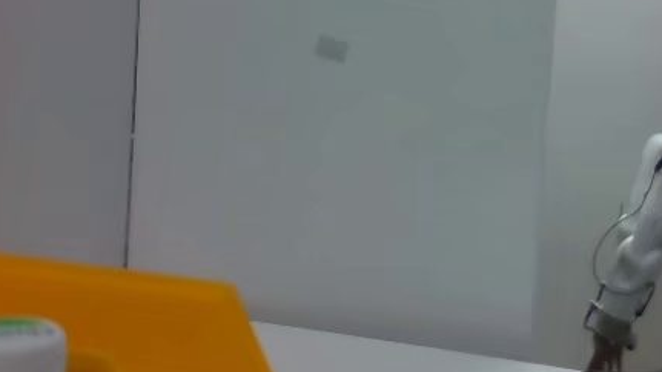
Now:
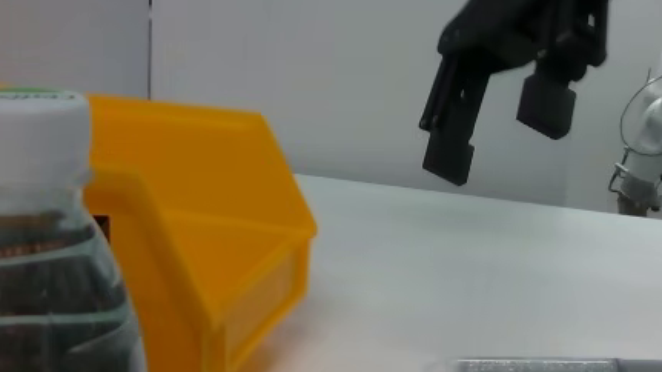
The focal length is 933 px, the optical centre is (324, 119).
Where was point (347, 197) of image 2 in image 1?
[317, 350]
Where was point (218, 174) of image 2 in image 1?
[188, 343]
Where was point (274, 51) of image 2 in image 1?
[249, 201]
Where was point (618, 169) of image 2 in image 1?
[592, 307]
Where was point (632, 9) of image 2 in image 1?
[603, 144]
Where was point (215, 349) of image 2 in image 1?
out of view
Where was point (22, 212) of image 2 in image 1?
out of view
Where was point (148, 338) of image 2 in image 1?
out of view
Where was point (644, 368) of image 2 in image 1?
out of view
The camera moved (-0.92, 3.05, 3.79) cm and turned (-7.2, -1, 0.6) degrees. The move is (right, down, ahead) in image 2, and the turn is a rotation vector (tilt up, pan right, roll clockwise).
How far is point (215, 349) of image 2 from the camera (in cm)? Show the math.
Match in image 1: out of view, so can't triangulate
Depth by eye ≈ 39.7 cm
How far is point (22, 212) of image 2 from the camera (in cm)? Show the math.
Match in image 1: out of view, so can't triangulate
Depth by eye ≈ 21.0 cm
